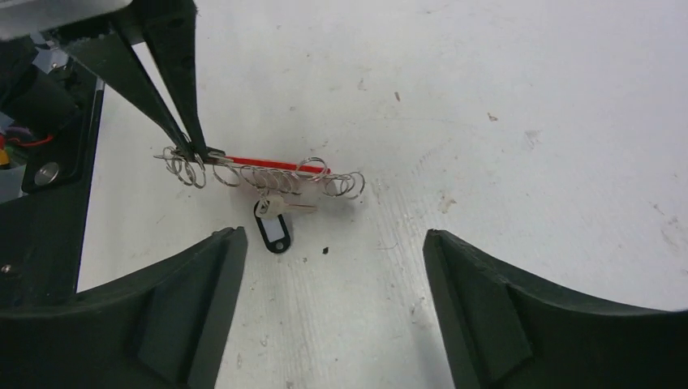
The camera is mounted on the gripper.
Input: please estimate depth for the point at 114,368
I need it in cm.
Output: The depth is 6.5 centimetres.
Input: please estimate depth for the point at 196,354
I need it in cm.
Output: The depth is 10.1 centimetres.
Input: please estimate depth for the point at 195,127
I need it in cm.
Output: The depth is 21.7 centimetres.
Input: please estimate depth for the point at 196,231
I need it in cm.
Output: The depth is 33.0 centimetres.
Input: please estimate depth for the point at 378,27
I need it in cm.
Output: The depth is 40.2 centimetres.
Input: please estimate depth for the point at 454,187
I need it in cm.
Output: The depth is 29.9 centimetres.
